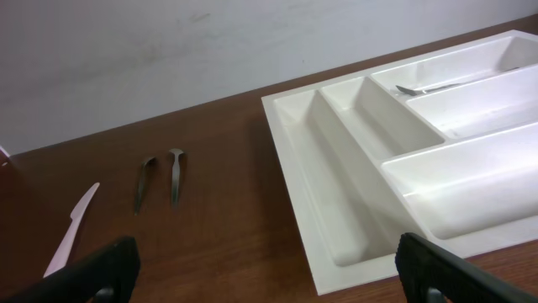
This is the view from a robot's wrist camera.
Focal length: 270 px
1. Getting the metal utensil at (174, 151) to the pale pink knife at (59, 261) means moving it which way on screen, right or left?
left
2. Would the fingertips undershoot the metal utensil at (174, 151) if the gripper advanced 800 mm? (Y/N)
N
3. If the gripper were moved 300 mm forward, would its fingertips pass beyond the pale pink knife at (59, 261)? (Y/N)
Y
